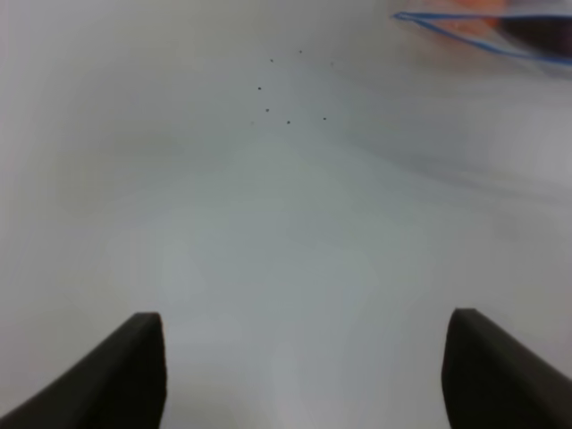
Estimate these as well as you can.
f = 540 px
Measured from the camera, the farther of the spot at pixel (294, 166) and the spot at pixel (499, 390) is the spot at pixel (294, 166).
Behind the spot at pixel (147, 362), at a greater camera distance, sits the spot at pixel (268, 303), by 30.3 centimeters.
The Euclidean distance from the spot at pixel (147, 362) to the spot at pixel (268, 303) measures 30.5 centimeters.
As the crow flies, the spot at pixel (499, 390) to the spot at pixel (411, 85) is 44.8 centimeters.
The spot at pixel (39, 138) is farther from the camera than the spot at pixel (433, 313) by 6.3 centimeters.
The range from the camera to the spot at pixel (411, 85) is 51.0 centimeters.
